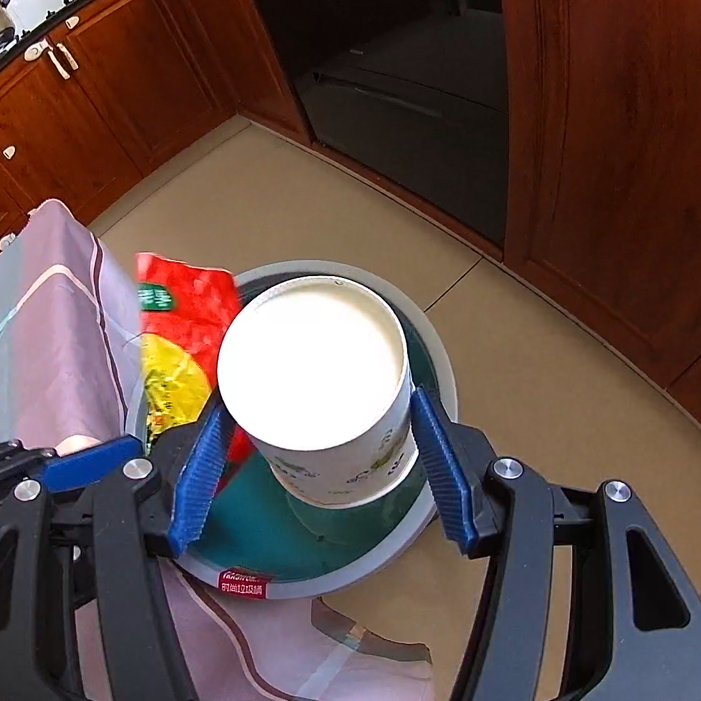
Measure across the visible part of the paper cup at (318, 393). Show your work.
Actual size: about 5.0 cm
Opposite edges: (229, 408), (412, 378)
Apparent size = sqrt((412 - 229)^2 + (408 - 378)^2) = 185 px
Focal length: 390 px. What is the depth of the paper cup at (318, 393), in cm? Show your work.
Depth = focal length * actual size / apparent size = 390 * 5.0 / 185 = 10.5 cm
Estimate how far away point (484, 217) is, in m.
0.617
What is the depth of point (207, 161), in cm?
134.0
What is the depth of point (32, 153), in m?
0.942
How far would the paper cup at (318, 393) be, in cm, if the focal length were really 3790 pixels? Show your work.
Depth = focal length * actual size / apparent size = 3790 * 5.0 / 185 = 102.4 cm
